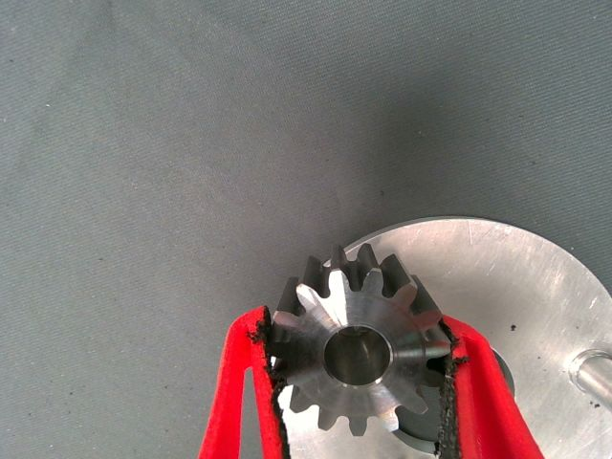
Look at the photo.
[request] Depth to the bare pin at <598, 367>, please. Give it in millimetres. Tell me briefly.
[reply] Close to 134 millimetres.
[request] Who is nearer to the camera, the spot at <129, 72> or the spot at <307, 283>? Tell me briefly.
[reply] The spot at <307, 283> is the nearer one.
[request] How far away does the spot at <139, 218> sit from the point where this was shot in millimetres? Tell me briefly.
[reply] Approximately 137 millimetres.
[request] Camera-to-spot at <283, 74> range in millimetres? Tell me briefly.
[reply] Looks like 125 millimetres.
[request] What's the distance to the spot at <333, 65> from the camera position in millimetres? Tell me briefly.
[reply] About 124 millimetres.
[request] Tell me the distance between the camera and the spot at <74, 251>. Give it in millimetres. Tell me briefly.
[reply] It's 140 millimetres away.
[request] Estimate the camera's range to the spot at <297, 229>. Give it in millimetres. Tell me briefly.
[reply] Roughly 136 millimetres.
